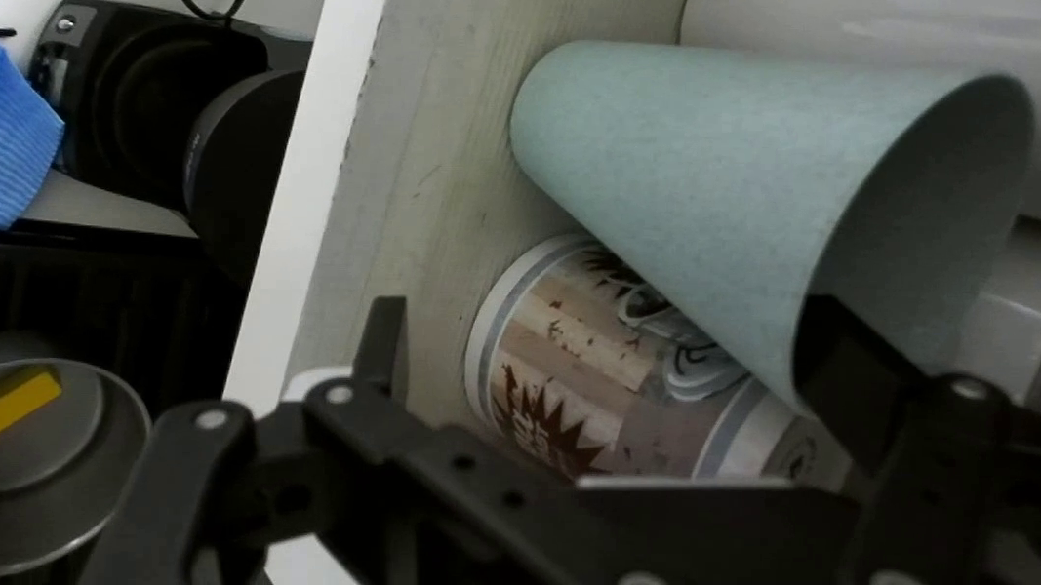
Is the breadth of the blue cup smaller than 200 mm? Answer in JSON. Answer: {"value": true}
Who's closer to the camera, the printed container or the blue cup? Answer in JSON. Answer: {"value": "blue cup"}
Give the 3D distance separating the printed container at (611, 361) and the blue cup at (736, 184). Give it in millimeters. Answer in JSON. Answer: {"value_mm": 88}
